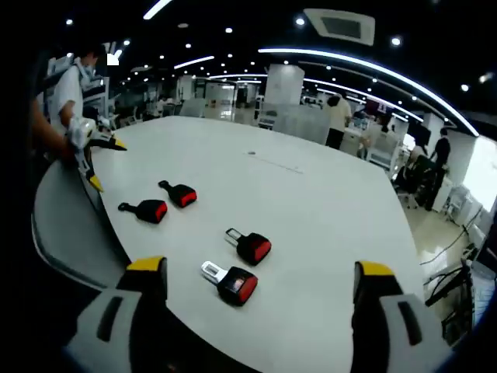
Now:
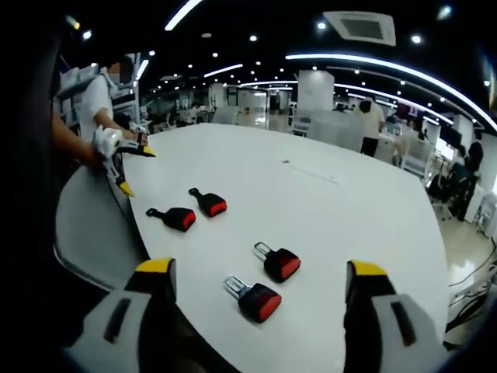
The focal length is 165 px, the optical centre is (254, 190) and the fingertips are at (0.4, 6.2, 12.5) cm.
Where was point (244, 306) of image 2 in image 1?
[223, 290]
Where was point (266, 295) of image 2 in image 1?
[243, 278]
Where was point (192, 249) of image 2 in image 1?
[166, 241]
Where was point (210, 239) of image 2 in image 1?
[183, 229]
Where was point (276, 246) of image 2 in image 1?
[247, 232]
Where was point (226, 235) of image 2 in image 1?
[198, 223]
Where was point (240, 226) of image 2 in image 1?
[210, 214]
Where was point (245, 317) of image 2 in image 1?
[225, 301]
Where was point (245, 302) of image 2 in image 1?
[224, 287]
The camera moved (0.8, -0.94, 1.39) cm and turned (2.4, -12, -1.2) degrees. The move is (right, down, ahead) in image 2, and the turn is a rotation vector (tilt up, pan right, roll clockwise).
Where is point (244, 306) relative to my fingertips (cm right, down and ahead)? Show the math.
In image 1: (223, 290)
Lens distortion: too large to triangulate
Depth ≈ 18.7 cm
Right of the camera ≈ -1.3 cm
Down from the camera ≈ 16.0 cm
Offset = (right, down, depth) - fingertips = (-1.3, 16.0, 18.7) - (0.4, 6.2, 12.5) = (-1.7, 9.8, 6.2) cm
Between the fingers? no
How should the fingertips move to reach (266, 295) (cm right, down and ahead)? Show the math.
In image 1: (243, 278)
Lens distortion: too large to triangulate
Depth ≈ 19.2 cm
Right of the camera ≈ 1.7 cm
Down from the camera ≈ 14.4 cm
Offset = (right, down, depth) - fingertips = (1.7, 14.4, 19.2) - (0.4, 6.2, 12.5) = (1.3, 8.2, 6.7) cm
Between the fingers? no
